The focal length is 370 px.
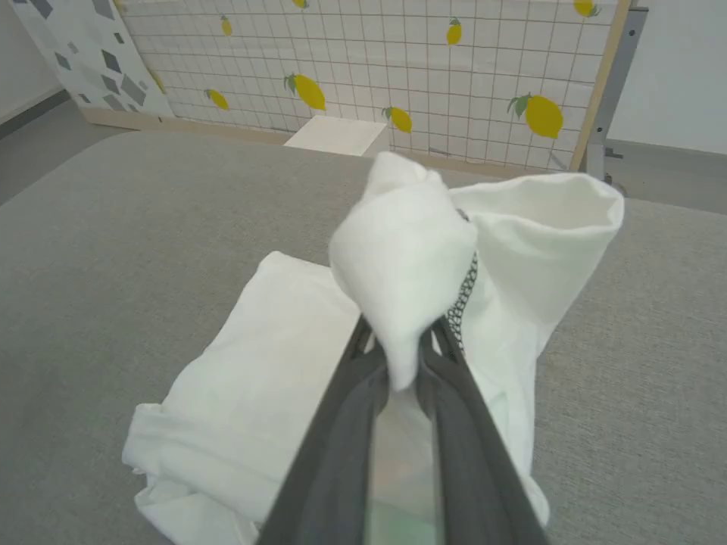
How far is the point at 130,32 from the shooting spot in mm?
1118

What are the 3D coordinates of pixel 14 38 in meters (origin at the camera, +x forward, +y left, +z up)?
(1.596, 1.495, 1.000)

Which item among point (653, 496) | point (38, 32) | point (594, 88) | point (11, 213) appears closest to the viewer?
point (653, 496)

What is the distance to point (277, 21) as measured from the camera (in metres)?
0.90

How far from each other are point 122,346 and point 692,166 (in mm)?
1211

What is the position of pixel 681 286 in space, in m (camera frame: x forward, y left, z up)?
(0.279, -0.254, -0.011)

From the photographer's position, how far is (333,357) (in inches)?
10.74

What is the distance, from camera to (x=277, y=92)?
41.51 inches

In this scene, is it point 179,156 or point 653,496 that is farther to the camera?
point 179,156

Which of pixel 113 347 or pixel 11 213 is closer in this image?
pixel 113 347

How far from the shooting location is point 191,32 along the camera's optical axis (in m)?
1.03

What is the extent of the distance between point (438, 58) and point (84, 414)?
2.787ft

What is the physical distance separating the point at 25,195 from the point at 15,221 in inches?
2.89

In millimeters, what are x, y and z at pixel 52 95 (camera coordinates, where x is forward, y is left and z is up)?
(1785, 1459, 831)

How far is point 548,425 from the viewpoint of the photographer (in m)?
0.22

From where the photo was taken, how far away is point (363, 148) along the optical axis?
35.31 inches

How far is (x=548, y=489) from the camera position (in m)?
0.20

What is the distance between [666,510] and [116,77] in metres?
1.68

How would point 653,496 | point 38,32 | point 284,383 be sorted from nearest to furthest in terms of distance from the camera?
point 653,496, point 284,383, point 38,32

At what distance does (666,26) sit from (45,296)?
3.700 ft

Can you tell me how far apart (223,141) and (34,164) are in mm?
1385

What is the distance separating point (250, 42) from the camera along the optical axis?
97.3cm
